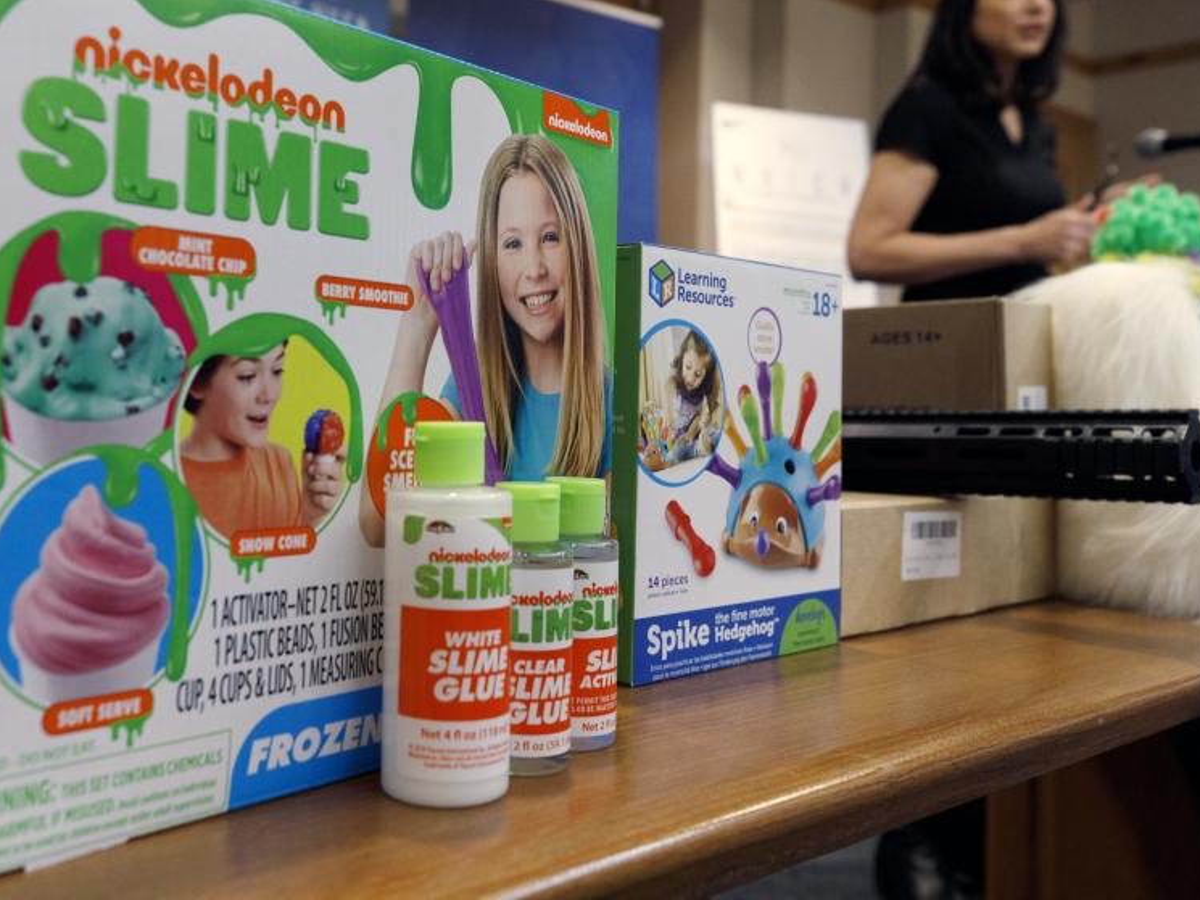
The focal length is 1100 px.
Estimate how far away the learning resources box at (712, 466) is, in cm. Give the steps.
Edges: (720, 255), (720, 668)
Real size ≈ 27.7 cm
Size in pixels = 668 - 255 = 413 px
Depth = focal length * real size / size in pixels = 1100 * 27.7 / 413 = 73.8 cm
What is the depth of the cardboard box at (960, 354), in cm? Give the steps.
Edges: (842, 353), (1051, 352)
Real size ≈ 20.2 cm
Size in pixels = sqrt((1051 - 842)^2 + (353 - 352)^2) = 209 px
Depth = focal length * real size / size in pixels = 1100 * 20.2 / 209 = 106.3 cm
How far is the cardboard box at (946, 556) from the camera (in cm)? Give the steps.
Edges: (840, 566), (1053, 566)
Real size ≈ 17.8 cm
Size in pixels = 1053 - 840 = 213 px
Depth = focal length * real size / size in pixels = 1100 * 17.8 / 213 = 91.9 cm
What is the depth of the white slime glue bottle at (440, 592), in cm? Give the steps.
Edges: (450, 422), (445, 808)
Real size ≈ 16.9 cm
Size in pixels = sqrt((450 - 445)^2 + (808 - 422)^2) = 386 px
Depth = focal length * real size / size in pixels = 1100 * 16.9 / 386 = 48.2 cm
